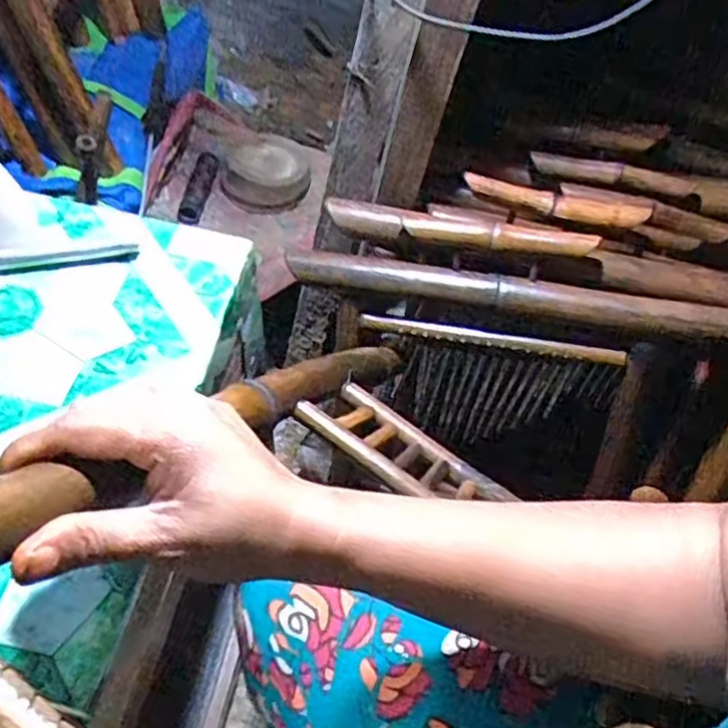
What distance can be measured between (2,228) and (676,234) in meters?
0.537

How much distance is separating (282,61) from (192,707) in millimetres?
1195

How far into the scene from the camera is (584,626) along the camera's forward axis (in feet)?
1.018

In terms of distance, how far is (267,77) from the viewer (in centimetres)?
138.7

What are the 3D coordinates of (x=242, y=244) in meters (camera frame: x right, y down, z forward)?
(-0.082, -0.081, 0.469)

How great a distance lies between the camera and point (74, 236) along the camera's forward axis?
465 mm

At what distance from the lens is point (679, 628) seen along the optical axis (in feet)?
1.011

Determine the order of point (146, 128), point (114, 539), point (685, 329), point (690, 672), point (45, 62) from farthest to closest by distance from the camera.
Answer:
point (146, 128), point (45, 62), point (685, 329), point (690, 672), point (114, 539)

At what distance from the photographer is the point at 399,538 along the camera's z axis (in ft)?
1.017

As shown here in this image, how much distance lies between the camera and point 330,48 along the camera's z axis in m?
1.491

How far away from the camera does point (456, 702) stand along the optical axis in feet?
1.273

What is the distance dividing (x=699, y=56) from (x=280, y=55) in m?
0.988

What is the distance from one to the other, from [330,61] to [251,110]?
25.8cm

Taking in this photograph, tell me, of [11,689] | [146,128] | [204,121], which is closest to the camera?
[11,689]

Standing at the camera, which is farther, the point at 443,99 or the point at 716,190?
the point at 716,190

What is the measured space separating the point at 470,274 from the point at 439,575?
0.338 meters

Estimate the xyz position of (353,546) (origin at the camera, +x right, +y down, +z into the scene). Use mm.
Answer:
(-5, 78, 299)

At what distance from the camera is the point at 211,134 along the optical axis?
936mm

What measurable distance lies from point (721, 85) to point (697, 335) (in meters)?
0.337

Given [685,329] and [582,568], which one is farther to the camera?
[685,329]

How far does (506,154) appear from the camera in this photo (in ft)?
2.243

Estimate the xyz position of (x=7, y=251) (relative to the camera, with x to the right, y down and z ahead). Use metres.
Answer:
(-0.225, -0.071, 0.441)

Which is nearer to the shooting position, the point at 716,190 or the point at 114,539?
the point at 114,539
